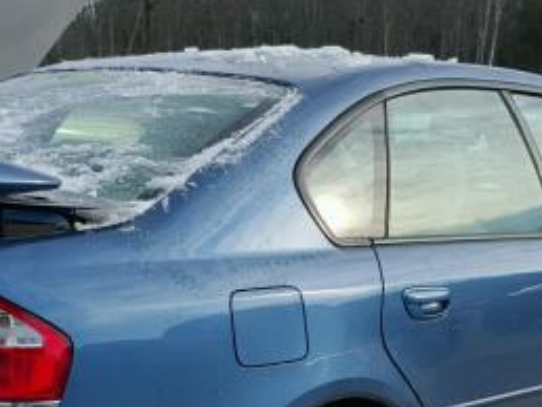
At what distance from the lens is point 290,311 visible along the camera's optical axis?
2664mm

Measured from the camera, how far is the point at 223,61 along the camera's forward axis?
348cm

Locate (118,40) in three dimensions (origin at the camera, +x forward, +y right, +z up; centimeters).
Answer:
(6786, -886, 943)

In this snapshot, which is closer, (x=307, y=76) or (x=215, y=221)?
(x=215, y=221)

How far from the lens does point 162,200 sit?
8.76 feet

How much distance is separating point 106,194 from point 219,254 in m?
0.33

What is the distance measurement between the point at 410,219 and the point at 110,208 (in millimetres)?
897

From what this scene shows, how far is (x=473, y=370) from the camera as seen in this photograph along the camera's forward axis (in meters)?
3.11

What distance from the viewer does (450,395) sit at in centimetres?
305

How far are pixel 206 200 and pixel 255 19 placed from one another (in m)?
76.9

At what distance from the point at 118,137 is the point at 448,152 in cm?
95

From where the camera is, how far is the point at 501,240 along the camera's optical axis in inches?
132

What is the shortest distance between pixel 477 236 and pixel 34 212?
1374 mm

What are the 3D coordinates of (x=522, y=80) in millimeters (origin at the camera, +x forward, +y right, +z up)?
(3739, 795, 387)

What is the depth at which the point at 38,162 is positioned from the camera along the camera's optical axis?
9.88 feet

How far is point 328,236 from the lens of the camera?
9.44 feet

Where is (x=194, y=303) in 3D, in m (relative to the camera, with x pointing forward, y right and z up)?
(2.50, -0.17, -0.22)

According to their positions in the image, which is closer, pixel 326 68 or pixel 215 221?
pixel 215 221

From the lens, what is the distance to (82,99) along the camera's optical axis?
3.40 meters

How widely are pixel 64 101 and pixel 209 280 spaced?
3.59ft
